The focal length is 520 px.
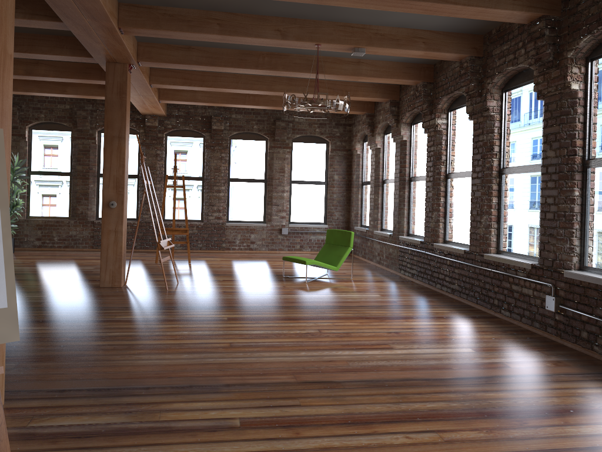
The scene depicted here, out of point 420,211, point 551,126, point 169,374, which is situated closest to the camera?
point 169,374

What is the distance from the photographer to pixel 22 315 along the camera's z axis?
540 centimetres

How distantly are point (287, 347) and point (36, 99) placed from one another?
9.64 m

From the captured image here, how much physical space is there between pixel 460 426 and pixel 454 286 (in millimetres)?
4287

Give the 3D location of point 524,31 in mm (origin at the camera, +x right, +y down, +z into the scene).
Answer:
(2407, -1831, 5603)

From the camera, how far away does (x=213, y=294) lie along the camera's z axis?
6.86 metres

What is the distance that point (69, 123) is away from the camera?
11566 mm

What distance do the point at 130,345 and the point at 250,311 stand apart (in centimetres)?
173

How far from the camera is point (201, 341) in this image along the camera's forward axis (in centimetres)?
463

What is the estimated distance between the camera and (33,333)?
4697mm

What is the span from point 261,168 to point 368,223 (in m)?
2.91

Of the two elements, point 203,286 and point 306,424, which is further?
point 203,286

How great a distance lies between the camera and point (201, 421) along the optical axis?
2.98 meters

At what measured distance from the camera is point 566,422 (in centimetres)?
310

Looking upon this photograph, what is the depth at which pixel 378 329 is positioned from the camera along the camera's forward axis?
17.2ft

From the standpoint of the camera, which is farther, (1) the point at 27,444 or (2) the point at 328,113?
(2) the point at 328,113

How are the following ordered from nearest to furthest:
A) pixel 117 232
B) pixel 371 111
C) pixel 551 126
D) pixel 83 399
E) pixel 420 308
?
pixel 83 399 < pixel 551 126 < pixel 420 308 < pixel 117 232 < pixel 371 111

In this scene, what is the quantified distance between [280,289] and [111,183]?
2759 mm

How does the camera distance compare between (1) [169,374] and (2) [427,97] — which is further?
(2) [427,97]

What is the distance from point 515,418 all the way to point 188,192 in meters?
9.99

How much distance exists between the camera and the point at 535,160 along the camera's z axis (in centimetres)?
574

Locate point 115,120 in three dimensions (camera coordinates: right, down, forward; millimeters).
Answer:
(-2543, -1117, 7139)

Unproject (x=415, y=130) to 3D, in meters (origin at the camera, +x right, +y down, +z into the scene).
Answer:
(2.02, -1.25, 9.16)
